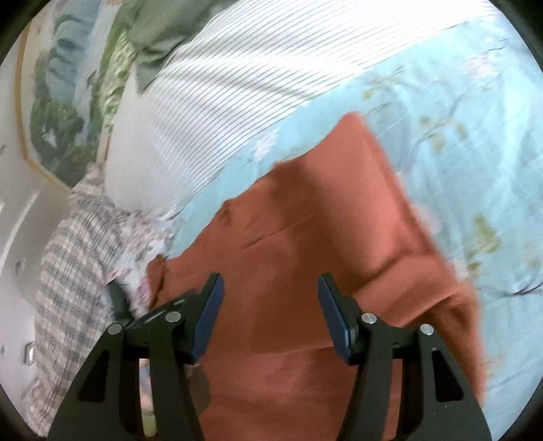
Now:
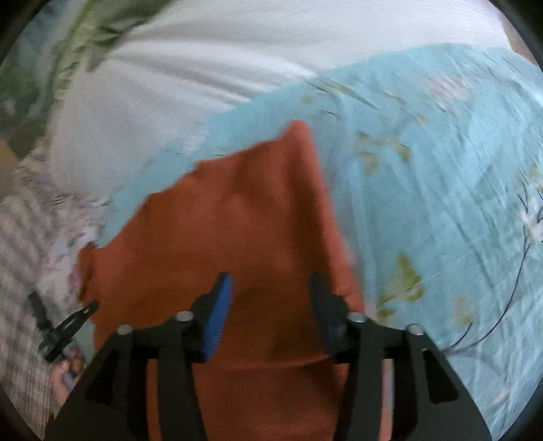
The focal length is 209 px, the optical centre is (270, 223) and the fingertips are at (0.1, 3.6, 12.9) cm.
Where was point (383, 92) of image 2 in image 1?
[430, 78]
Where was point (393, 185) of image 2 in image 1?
[459, 158]
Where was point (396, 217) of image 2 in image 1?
[467, 185]
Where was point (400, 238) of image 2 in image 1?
[473, 202]
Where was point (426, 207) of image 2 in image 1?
[489, 173]
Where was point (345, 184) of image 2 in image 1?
[420, 163]
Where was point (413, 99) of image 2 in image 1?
[456, 81]
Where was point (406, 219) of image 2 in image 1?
[475, 186]
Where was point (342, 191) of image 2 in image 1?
[418, 169]
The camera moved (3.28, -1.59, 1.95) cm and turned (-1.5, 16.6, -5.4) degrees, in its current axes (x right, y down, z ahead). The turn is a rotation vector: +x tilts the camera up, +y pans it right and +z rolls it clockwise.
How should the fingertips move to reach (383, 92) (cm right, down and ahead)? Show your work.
In image 1: (430, 78)
Lens distortion: too large to triangulate
Depth by eye ≈ 17.5 cm
Right of the camera ≈ 12.8 cm
Down from the camera ≈ -14.7 cm
From the fingertips = (right, down, depth) − fingertips = (12.8, -14.7, 17.5) − (0.1, 3.6, 12.9) = (12.7, -18.3, 4.6) cm
Between the fingers? no
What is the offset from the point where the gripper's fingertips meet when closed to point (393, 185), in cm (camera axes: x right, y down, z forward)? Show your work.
In image 1: (459, 158)
Lens distortion: too large to triangulate
Depth by eye ≈ 13.3 cm
Right of the camera ≈ 9.1 cm
Down from the camera ≈ -2.8 cm
From the fingertips = (right, down, depth) − fingertips = (9.1, -2.8, 13.3) − (0.1, 3.6, 12.9) = (9.0, -6.4, 0.4) cm
Between the fingers? no
